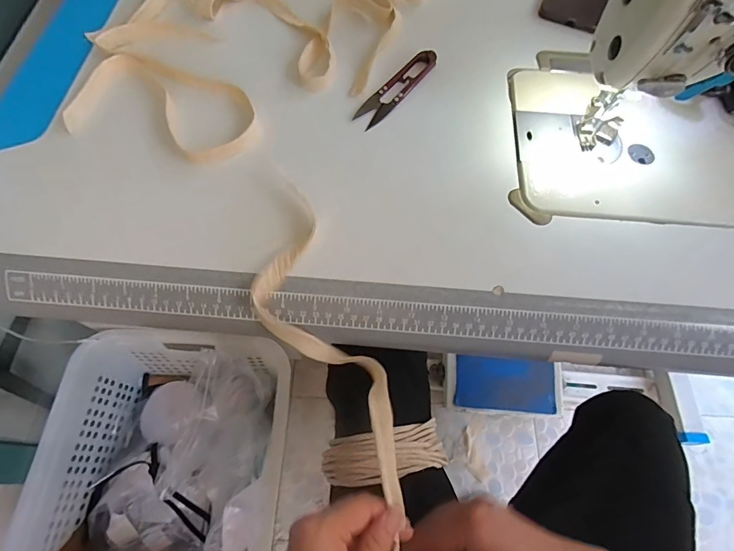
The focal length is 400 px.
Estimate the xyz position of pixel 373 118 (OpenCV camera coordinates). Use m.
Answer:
(0.007, -0.152, 0.390)

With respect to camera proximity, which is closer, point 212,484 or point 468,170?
point 468,170

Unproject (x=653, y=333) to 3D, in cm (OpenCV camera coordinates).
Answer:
(22.0, 4.4, 31.0)

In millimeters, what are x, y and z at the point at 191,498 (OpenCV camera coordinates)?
(-343, 434, 786)

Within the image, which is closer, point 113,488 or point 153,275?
point 153,275

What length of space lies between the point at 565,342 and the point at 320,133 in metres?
0.28

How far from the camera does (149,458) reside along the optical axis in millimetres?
819

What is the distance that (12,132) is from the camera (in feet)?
1.31

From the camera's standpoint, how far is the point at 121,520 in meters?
0.76

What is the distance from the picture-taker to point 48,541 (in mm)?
693

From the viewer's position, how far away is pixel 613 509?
1.848 feet

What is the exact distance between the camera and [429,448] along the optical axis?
0.43 m

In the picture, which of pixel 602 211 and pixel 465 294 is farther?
pixel 602 211

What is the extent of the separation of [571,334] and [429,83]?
276mm

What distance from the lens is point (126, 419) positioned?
900mm

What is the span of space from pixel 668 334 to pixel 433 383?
730 millimetres

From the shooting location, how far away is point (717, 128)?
0.40 metres

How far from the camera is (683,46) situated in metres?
0.26

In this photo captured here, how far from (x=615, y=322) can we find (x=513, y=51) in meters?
0.31

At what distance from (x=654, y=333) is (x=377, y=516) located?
25.3 centimetres

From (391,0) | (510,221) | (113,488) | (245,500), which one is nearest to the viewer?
(510,221)

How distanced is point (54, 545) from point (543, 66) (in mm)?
1054

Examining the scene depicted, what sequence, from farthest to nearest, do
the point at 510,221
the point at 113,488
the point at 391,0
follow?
1. the point at 113,488
2. the point at 391,0
3. the point at 510,221
